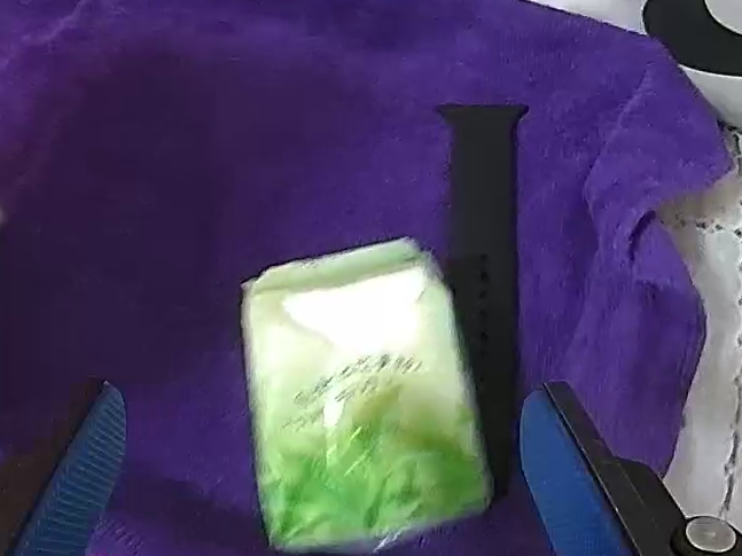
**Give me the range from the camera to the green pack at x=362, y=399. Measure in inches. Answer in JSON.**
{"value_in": 6.8}

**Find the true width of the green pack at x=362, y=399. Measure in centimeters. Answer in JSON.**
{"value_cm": 5.6}

